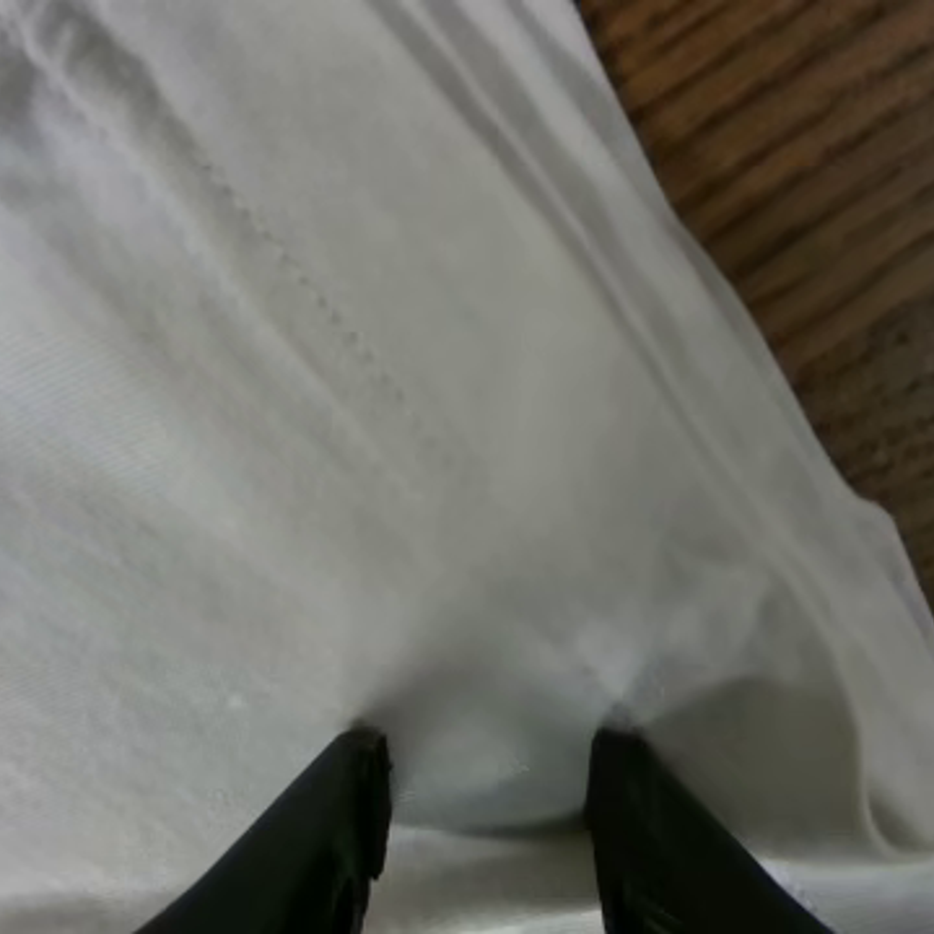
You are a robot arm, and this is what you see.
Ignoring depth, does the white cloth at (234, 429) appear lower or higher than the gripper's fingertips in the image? higher
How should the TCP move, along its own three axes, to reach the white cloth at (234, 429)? left: 2.5 centimetres, up: 4.0 centimetres, forward: 0.5 centimetres
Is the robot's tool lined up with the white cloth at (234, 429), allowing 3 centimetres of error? nope
